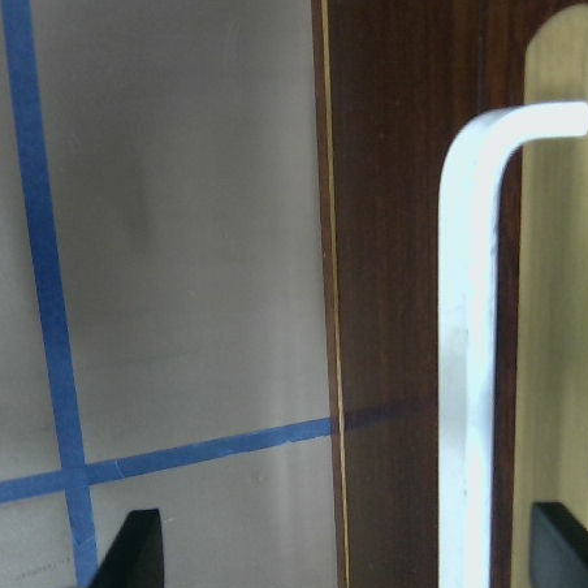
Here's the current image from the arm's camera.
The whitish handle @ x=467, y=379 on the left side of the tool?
No.

